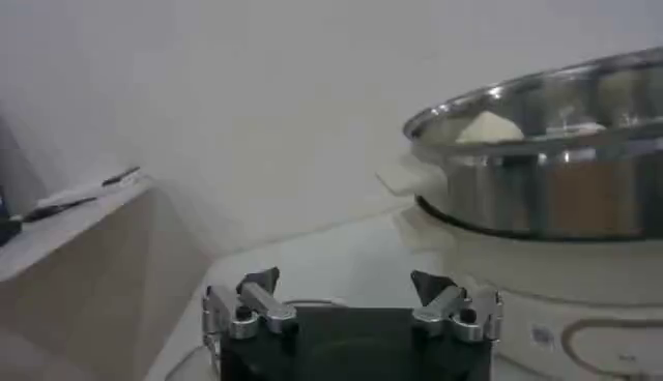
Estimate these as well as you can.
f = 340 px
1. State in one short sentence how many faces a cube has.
A cube has six faces.
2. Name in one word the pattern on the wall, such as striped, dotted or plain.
Plain.
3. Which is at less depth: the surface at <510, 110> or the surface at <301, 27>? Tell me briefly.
The surface at <510, 110> is the nearer one.
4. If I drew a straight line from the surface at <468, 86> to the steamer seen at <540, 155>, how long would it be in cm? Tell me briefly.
Looks like 47.3 centimetres.
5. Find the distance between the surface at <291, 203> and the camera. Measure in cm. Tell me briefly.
Somewhere near 71.6 centimetres.
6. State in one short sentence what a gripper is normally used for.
It is used for grasping and holding objects.
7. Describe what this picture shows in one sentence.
A robot gripper with two metal-linked fingers faces a white surface and a plain pale wall, with a round shiny metal and cream appliance holding pale food-like pieces on the right and a ledge with some dark items on the left.
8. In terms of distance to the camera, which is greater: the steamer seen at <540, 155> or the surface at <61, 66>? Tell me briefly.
It's the surface at <61, 66>.
